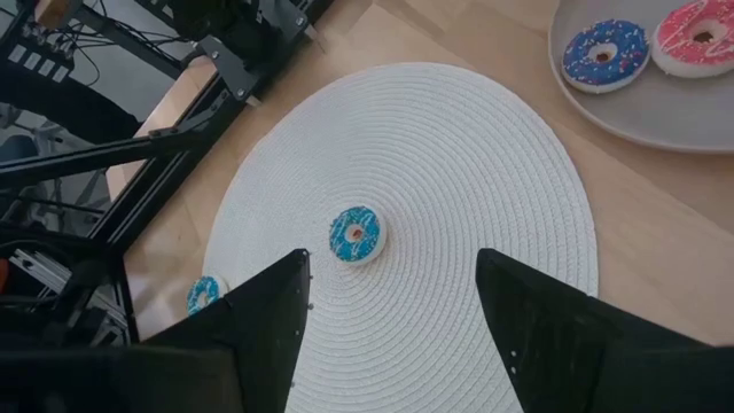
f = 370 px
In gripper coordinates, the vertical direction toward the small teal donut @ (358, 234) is down.
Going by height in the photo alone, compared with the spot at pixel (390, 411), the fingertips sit higher.
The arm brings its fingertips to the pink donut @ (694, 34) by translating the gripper 18.0 centimeters right, 7.4 centimeters up and 14.0 centimeters forward.
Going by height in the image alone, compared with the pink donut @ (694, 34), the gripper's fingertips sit lower.
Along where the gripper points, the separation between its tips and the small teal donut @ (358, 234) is 17.6 centimeters.
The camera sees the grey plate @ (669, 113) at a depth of 22.3 centimeters.
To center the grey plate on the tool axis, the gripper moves 17.3 centimeters right and 3.1 centimeters up.
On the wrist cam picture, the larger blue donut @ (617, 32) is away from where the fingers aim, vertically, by 7.8 centimeters up.
